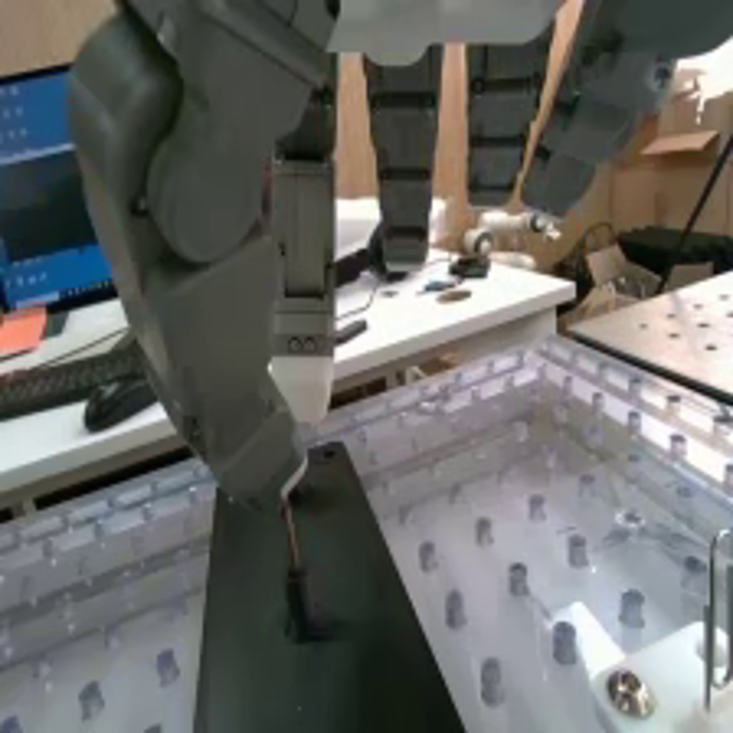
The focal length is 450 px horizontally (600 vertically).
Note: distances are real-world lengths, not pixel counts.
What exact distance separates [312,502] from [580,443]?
0.131 meters

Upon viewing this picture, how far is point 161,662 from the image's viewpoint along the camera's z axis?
15.7cm

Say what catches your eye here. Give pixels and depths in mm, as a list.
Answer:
- black plate (368, 607): 149 mm

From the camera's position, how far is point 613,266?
2.343m

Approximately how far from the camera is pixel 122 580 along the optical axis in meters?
0.200

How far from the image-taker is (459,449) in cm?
23.4

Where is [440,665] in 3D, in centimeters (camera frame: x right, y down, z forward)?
(2.1, 7.0, 13.7)

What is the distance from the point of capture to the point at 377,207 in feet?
3.311

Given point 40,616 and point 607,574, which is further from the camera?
point 40,616

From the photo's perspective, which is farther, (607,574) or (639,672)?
(607,574)

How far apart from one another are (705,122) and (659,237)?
2.674 ft

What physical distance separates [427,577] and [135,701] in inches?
4.09

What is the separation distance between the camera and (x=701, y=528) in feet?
0.525

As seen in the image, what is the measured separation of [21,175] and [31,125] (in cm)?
6.9

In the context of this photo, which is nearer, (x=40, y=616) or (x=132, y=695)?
(x=132, y=695)

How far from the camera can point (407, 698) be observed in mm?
120

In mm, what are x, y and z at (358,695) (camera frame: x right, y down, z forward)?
(-4, 69, 124)

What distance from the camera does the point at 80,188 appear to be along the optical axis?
82.5cm
